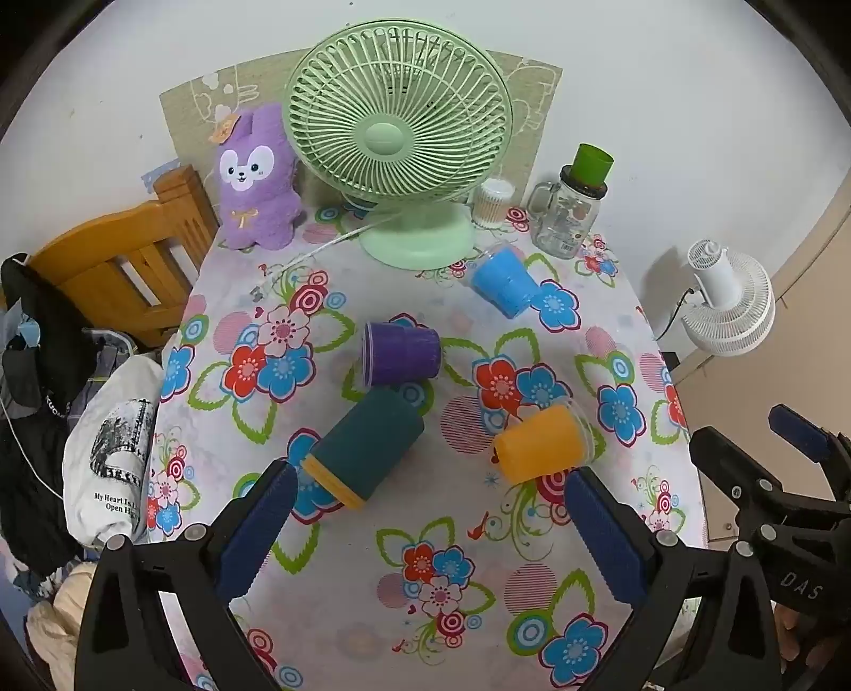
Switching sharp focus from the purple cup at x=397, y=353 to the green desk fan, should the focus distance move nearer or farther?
nearer
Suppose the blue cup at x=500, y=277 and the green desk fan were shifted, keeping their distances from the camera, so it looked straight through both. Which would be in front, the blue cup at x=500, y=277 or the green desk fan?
the green desk fan
